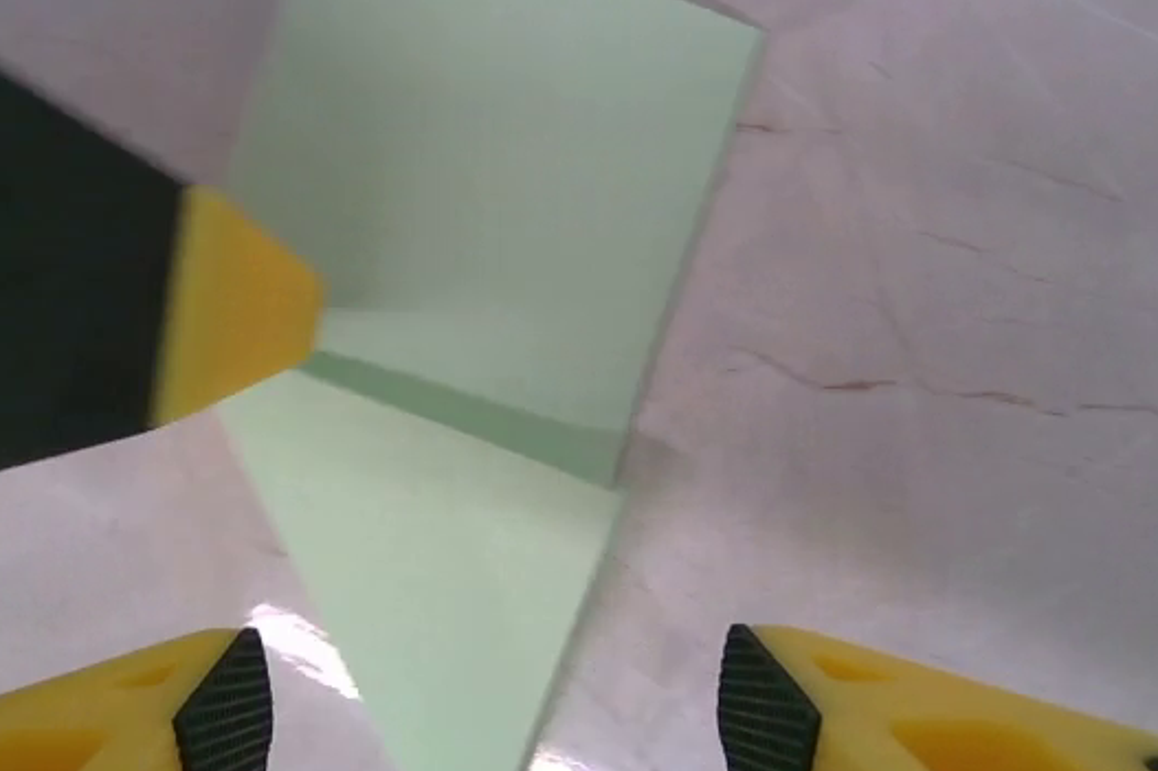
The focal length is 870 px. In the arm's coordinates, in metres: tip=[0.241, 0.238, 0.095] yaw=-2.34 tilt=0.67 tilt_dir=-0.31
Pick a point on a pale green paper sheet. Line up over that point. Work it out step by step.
Pale green paper sheet: at (449, 552)
Spot straight below the gripper: (636, 572)
Gap right in the picture ≈ -0.040 m
Gap up in the picture ≈ 0.003 m
Picture right, in the arm's axes = (cos(yaw), sin(yaw)) = (cos(-2.34), sin(-2.34)) = (-0.696, -0.718)
Picture up, in the arm's axes = (-sin(yaw), cos(yaw)) = (0.718, -0.696)
Move = gap right * picture right + gap up * picture up = -0.040 * (-0.696, -0.718) + 0.003 * (0.718, -0.696) = (0.030, 0.027) m
Target = tip + move = (0.241, 0.238) + (0.030, 0.027) = (0.271, 0.265) m
Distance to move = sqrt(0.030^2 + 0.027^2) = 0.040 m
Already lined up (within 0.02 m)? 0.040 >= 0.02, so no
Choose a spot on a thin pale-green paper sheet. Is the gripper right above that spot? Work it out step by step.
Thin pale-green paper sheet: at (486, 128)
Spot straight below the gripper: (636, 572)
Gap right in the picture ≈ -0.030 m
Gap up in the picture ≈ 0.097 m
Picture right, in the arm's axes = (cos(yaw), sin(yaw)) = (cos(-2.34), sin(-2.34)) = (-0.696, -0.718)
Picture up, in the arm's axes = (-sin(yaw), cos(yaw)) = (0.718, -0.696)
Move = gap right * picture right + gap up * picture up = -0.030 * (-0.696, -0.718) + 0.097 * (0.718, -0.696) = (0.091, -0.046) m
Target = tip + move = (0.241, 0.238) + (0.091, -0.046) = (0.332, 0.192) m
Distance to move = sqrt(0.091^2 + (-0.046)^2) = 0.102 m
Lined up (within 0.02 m)? 0.102 >= 0.02, so no
